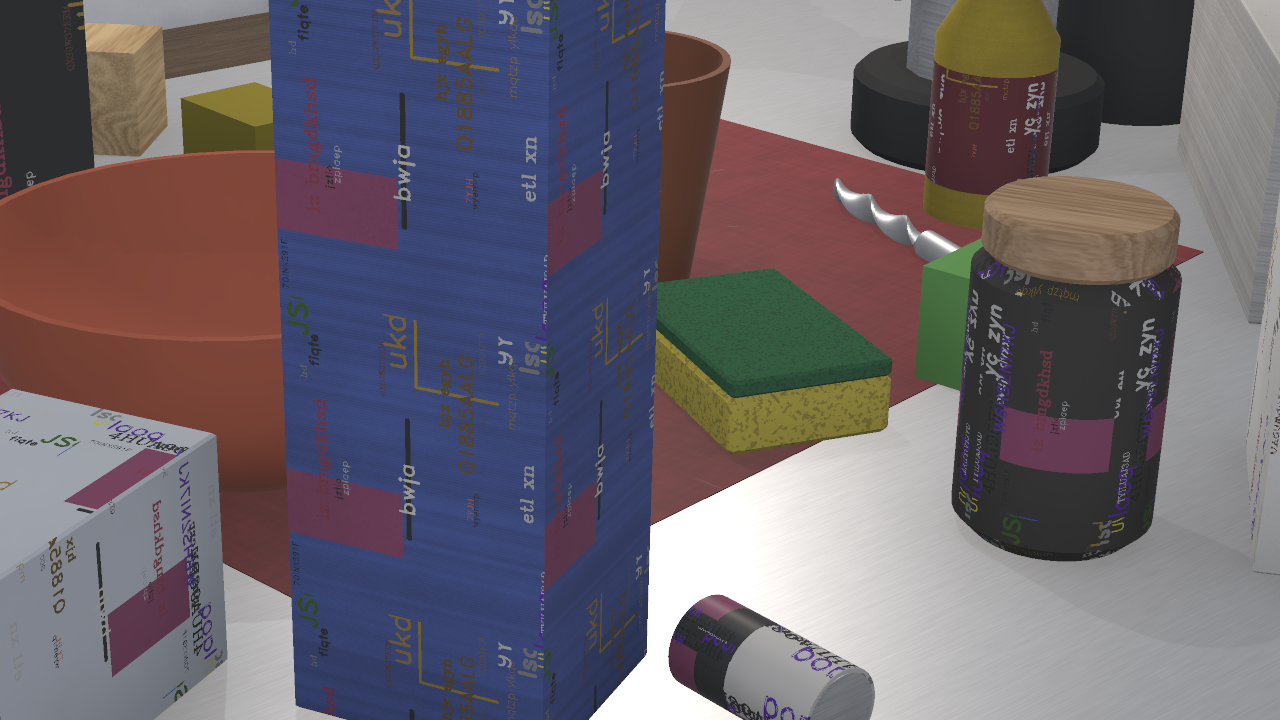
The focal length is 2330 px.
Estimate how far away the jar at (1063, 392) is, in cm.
69.0
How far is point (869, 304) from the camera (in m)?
0.880
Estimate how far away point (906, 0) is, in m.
1.319
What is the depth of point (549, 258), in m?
0.527
